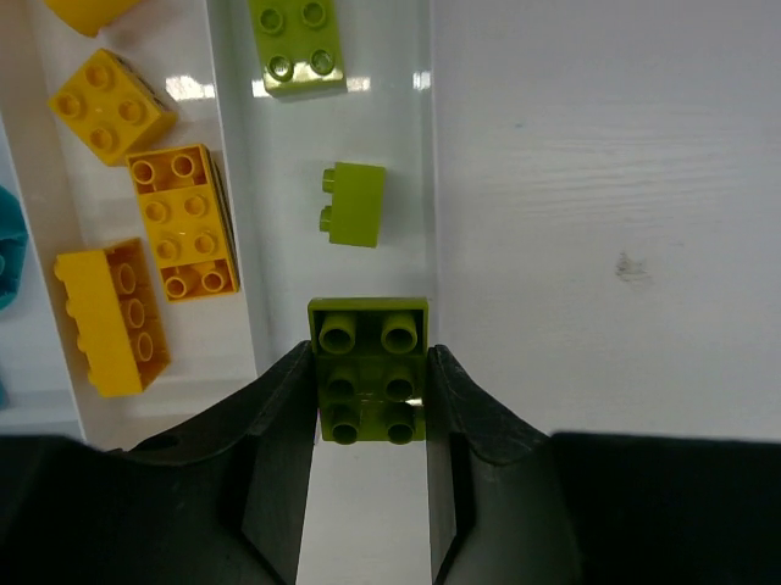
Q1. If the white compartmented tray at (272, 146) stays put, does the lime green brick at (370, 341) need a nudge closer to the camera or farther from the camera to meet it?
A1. farther

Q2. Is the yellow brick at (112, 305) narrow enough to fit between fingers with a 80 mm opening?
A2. Yes.

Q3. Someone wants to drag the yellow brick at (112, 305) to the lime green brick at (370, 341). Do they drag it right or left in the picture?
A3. right

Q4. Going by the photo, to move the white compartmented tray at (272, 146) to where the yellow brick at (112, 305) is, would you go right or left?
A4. left

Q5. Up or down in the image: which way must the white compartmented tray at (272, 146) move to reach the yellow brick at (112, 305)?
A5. down

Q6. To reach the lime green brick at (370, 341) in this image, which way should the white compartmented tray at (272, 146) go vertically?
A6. down

